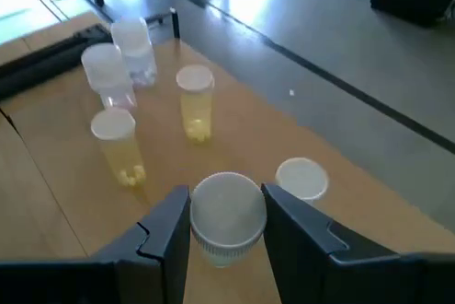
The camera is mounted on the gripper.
Q1. Jaw opening for the white-capped bottle?
A. 5.7 centimetres
B. 12.2 centimetres
C. 2.6 centimetres
D. 26.2 centimetres
A1. C

